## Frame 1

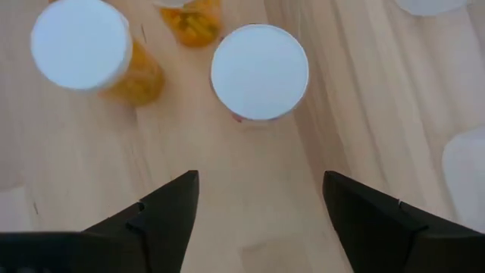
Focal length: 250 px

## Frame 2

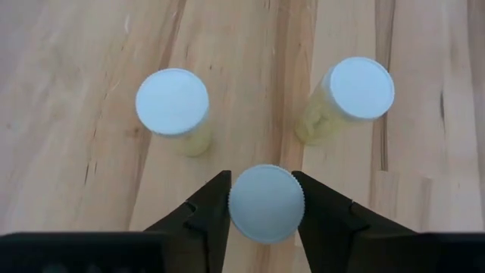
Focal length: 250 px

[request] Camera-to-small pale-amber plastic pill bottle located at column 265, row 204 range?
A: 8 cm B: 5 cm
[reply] A: 8 cm
